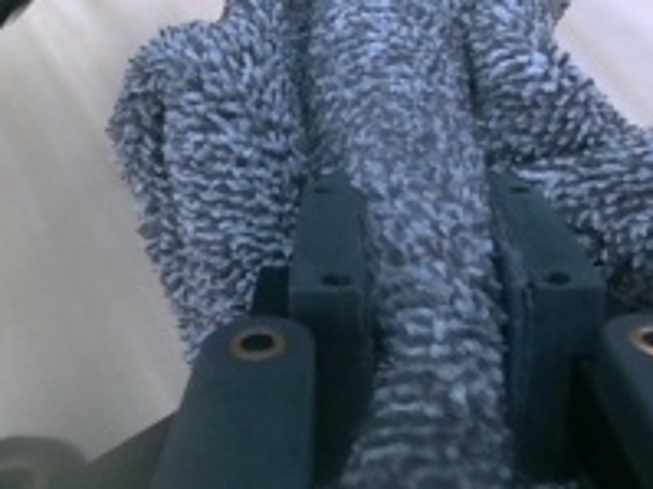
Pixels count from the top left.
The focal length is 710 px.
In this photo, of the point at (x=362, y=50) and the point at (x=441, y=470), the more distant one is the point at (x=362, y=50).
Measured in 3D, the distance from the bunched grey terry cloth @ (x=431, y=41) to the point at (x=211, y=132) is 3.6 cm.
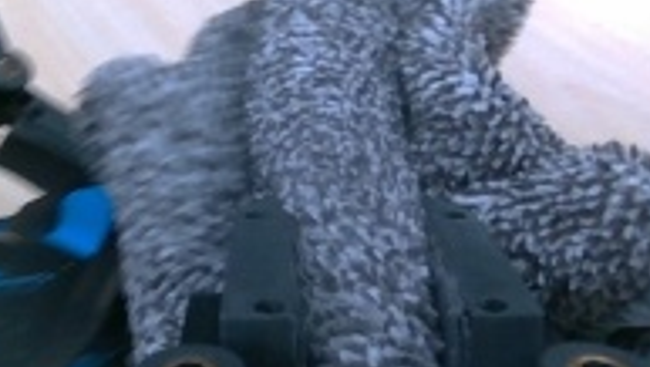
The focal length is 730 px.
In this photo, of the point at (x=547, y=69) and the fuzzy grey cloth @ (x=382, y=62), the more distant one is the point at (x=547, y=69).
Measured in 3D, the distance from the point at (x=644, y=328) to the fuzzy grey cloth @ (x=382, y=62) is 5.3 cm.
